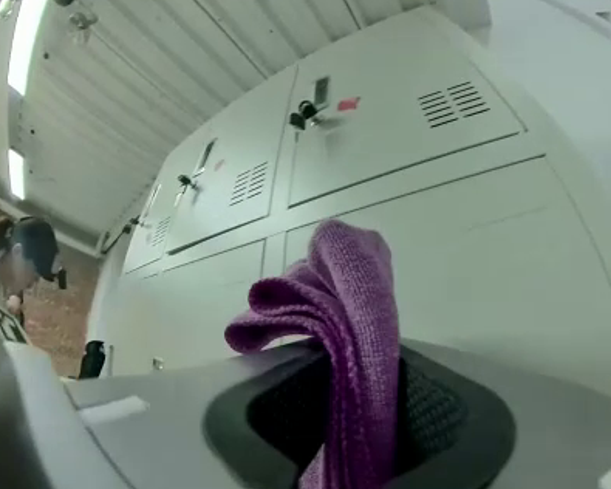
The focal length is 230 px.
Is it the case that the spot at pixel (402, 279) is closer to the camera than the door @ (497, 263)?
No.
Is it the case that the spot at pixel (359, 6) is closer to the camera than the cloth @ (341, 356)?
No.
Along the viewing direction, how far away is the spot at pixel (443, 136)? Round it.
Approximately 19 centimeters.
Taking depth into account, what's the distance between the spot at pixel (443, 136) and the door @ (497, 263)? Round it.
Approximately 14 centimeters.
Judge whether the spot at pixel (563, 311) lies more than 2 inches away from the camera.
Yes.
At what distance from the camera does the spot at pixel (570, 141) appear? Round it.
Approximately 10 centimeters.
